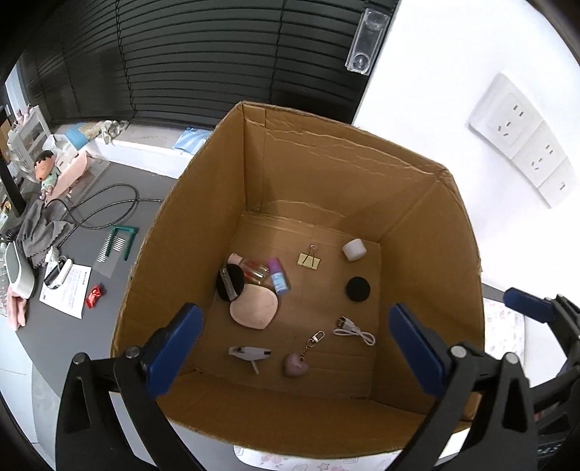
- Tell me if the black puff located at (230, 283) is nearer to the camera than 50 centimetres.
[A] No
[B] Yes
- [B]
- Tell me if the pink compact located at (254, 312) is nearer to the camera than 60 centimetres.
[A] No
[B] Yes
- [B]
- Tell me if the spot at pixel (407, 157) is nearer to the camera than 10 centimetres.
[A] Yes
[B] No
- [B]
